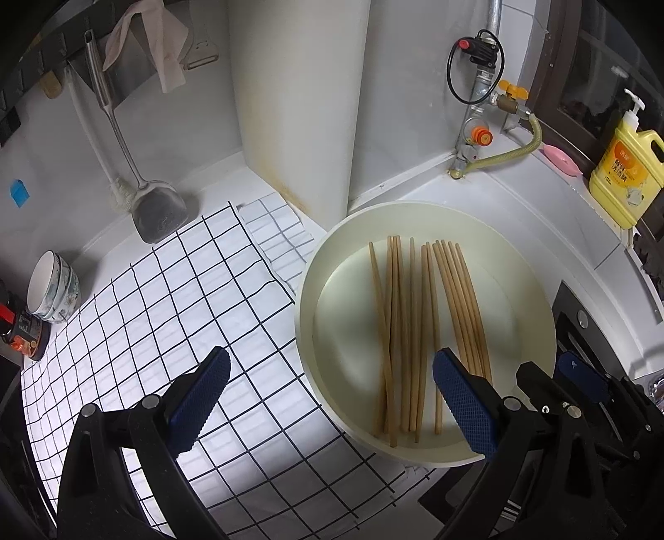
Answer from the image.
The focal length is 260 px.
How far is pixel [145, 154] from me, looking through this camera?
About 305 mm from the camera.
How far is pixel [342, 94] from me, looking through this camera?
About 196 mm from the camera.
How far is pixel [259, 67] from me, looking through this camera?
About 244 mm from the camera.
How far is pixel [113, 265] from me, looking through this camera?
About 337 mm from the camera.
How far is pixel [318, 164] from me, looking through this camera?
About 288 mm from the camera.
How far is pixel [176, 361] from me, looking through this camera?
About 260 mm from the camera.
